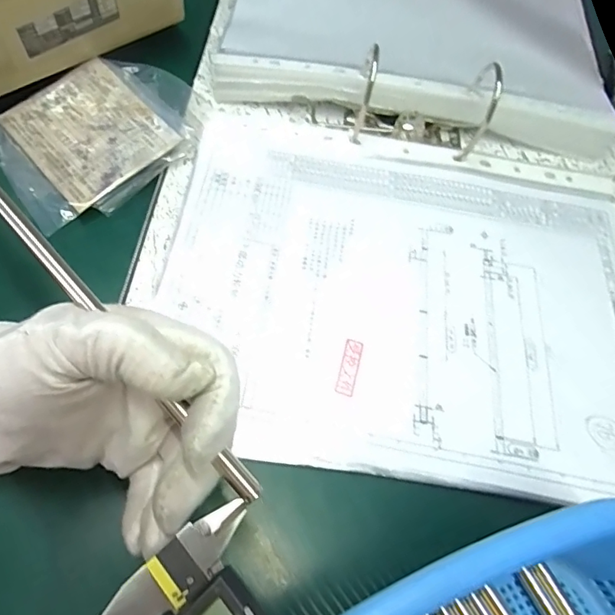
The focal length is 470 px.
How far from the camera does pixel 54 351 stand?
0.506 feet

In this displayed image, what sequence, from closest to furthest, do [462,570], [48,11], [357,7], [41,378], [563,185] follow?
1. [41,378]
2. [462,570]
3. [48,11]
4. [563,185]
5. [357,7]

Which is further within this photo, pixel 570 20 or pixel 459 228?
pixel 570 20

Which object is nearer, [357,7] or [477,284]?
[477,284]

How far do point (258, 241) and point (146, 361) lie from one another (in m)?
0.164

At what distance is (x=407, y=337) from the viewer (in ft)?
0.980

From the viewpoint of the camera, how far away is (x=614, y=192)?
1.231 feet

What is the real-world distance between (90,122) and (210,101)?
3.77 inches

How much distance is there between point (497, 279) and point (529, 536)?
0.169m

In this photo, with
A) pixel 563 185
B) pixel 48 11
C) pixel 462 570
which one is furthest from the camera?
pixel 563 185

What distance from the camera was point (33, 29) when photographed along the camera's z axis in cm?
29.2

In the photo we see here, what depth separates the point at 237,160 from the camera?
334 millimetres

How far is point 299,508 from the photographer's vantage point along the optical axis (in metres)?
0.258

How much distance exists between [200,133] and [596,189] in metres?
0.291

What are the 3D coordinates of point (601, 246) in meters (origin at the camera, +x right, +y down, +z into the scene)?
(0.193, -0.043, 0.348)

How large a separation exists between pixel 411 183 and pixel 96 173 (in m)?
0.223

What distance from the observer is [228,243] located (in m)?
0.303

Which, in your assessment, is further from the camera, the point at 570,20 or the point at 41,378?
the point at 570,20

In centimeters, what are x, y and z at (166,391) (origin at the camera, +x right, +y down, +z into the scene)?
(-5.1, 2.9, 16.5)

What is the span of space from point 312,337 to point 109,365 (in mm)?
147

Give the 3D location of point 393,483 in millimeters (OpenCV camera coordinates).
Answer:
(43, 93, 267)

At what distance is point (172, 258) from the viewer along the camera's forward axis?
294 mm

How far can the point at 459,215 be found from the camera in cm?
34.4
